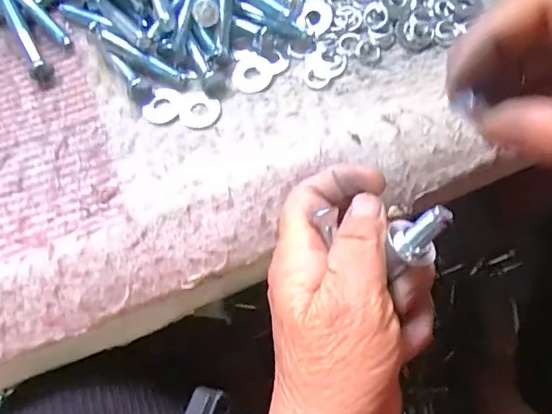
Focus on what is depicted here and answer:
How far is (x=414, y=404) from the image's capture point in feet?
1.966

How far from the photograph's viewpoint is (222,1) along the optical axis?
26.3cm

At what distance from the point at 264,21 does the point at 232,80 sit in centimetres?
4.1

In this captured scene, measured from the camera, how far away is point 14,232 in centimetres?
22.4

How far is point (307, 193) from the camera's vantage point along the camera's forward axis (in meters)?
0.213

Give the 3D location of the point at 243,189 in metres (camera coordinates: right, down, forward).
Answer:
(-0.015, -0.009, 0.229)

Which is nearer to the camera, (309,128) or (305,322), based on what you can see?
(305,322)

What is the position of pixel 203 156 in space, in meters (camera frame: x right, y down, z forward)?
(-0.037, -0.026, 0.243)

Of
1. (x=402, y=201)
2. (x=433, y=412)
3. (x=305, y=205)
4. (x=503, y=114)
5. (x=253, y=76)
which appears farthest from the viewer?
(x=433, y=412)

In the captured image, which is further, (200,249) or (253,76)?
(253,76)

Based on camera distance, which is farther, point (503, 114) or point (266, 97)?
point (266, 97)

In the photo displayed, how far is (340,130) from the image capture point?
23.9 cm

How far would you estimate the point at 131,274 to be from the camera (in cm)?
21.9

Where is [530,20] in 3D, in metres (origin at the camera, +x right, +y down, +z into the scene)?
(0.080, -0.059, 0.150)

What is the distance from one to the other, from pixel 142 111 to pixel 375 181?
12.9 centimetres

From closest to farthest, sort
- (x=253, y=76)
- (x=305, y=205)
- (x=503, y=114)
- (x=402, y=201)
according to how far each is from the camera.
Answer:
(x=503, y=114), (x=305, y=205), (x=402, y=201), (x=253, y=76)

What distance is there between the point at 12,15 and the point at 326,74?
0.177 metres

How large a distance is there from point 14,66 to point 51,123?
4.8cm

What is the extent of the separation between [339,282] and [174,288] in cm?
8.4

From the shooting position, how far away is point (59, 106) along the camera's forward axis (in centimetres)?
25.9

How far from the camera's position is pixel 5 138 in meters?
0.248

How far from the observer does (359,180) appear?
0.207 meters
